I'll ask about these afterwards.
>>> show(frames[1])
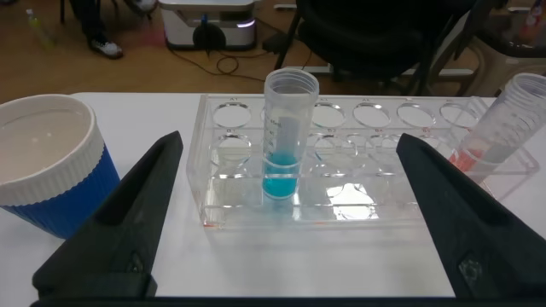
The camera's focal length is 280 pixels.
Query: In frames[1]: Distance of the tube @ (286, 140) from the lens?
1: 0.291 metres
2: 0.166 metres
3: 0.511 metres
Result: 2: 0.166 metres
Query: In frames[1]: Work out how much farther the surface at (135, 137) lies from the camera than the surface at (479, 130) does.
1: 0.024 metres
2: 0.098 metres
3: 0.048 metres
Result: 2: 0.098 metres
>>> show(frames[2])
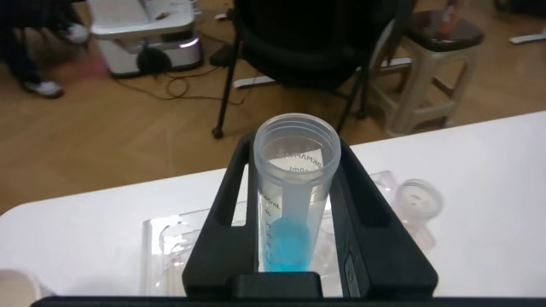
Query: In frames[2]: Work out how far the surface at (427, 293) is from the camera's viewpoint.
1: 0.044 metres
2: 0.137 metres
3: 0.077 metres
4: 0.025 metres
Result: 3: 0.077 metres
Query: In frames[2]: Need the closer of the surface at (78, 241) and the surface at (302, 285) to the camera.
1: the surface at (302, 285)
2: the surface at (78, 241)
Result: 1: the surface at (302, 285)
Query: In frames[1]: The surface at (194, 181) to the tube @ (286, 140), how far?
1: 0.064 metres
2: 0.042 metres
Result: 1: 0.064 metres
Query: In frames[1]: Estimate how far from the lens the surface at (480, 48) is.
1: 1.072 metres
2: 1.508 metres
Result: 1: 1.072 metres
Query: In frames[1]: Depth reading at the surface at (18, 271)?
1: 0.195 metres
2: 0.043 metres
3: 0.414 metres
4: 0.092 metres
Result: 1: 0.195 metres
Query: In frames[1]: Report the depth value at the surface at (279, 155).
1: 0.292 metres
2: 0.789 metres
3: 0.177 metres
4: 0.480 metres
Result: 3: 0.177 metres
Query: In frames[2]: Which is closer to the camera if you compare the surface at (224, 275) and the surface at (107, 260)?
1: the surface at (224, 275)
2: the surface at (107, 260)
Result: 1: the surface at (224, 275)
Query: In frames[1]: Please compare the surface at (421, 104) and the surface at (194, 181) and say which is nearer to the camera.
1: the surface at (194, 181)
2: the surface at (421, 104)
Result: 1: the surface at (194, 181)
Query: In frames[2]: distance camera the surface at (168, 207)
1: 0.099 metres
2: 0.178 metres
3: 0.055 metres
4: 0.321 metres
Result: 4: 0.321 metres
